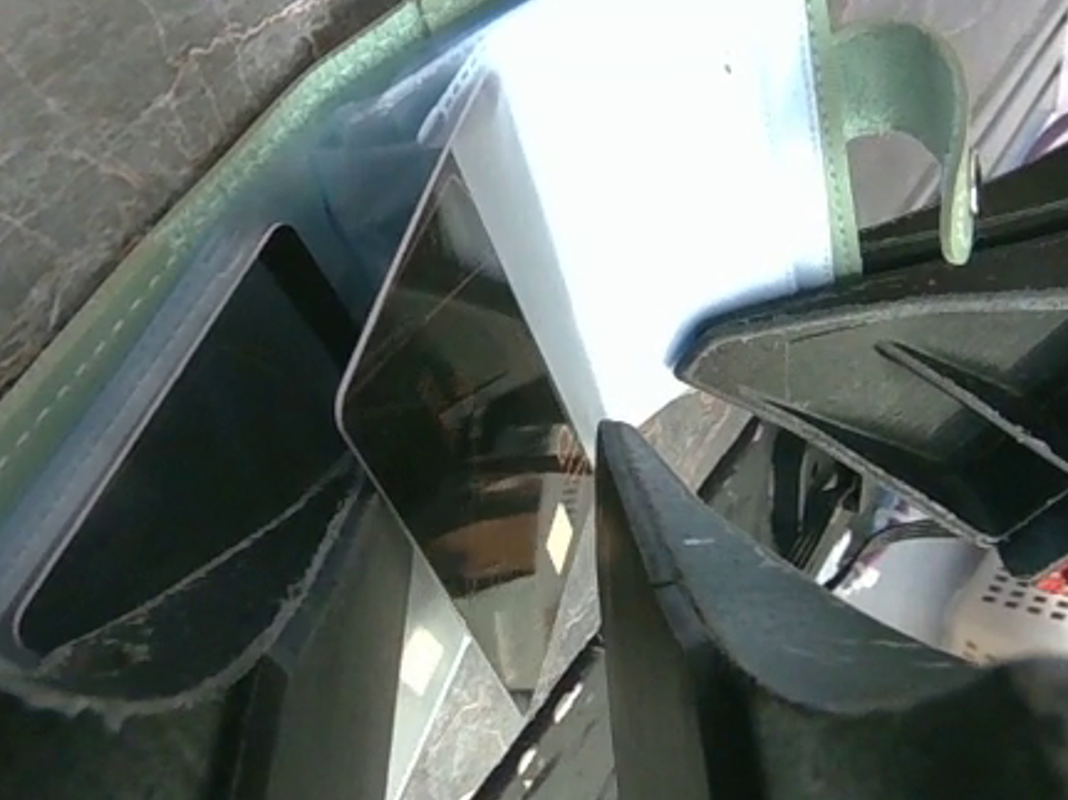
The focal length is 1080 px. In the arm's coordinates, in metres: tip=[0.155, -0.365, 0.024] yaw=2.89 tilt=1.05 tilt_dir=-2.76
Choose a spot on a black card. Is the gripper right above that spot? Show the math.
Black card: pixel (472, 387)
Going straight down, the gripper lands at: (496, 448)
Error right in the picture ≈ -0.007 m
Error up in the picture ≈ 0.013 m
Picture right, in the arm's axes = (cos(yaw), sin(yaw)) = (cos(2.89), sin(2.89)) = (-0.969, 0.249)
Picture up, in the arm's axes = (-sin(yaw), cos(yaw)) = (-0.249, -0.969)
Move = error right * picture right + error up * picture up = -0.007 * (-0.969, 0.249) + 0.013 * (-0.249, -0.969) = (0.004, -0.014) m
Goal = tip + move = (0.155, -0.365) + (0.004, -0.014) = (0.159, -0.379) m
Length of the move = sqrt(0.004^2 + (-0.014)^2) = 0.015 m
Lined up (within 0.02 m)? 0.015 < 0.02, so yes
